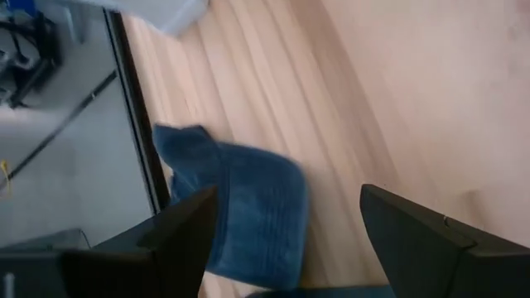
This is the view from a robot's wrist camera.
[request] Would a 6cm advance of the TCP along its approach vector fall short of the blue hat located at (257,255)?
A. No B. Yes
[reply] B.
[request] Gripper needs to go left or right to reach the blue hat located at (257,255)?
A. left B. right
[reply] A.
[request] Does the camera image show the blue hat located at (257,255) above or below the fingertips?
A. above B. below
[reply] B.
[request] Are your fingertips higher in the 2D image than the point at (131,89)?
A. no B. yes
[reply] A.
